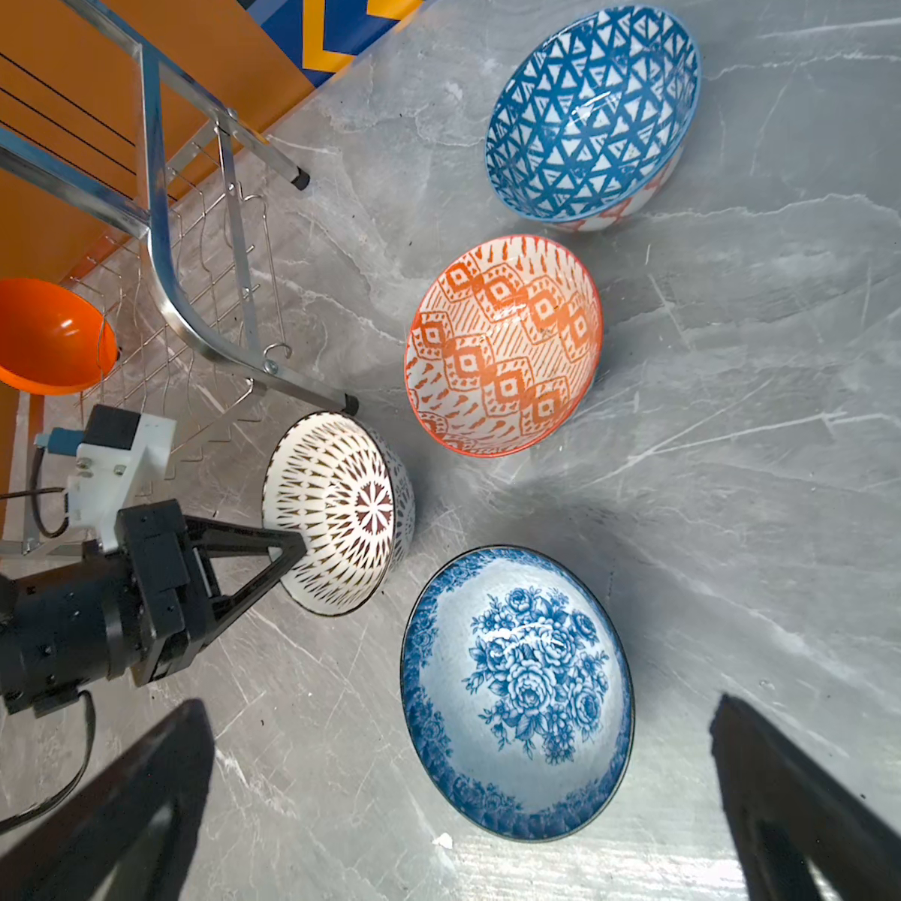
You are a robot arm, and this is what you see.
Question: Figure out the distance from the fingertips to the lattice bowl seen at (335, 486). Reply in plain English.
Answer: The lattice bowl seen at (335, 486) is located 26.4 cm from the end effector's fingertips.

Question: Identify whether the floral bowl seen at (514, 664) is left or right of the gripper in the image. Reply in plain English.
Answer: To bring the tool in line with the floral bowl seen at (514, 664), nudge it right.

Question: Determine the axial distance between the fingertips and the floral bowl seen at (514, 664). Reply in plain English.
Answer: The approach-axis offset between the TCP and the floral bowl seen at (514, 664) is 13.8 cm.

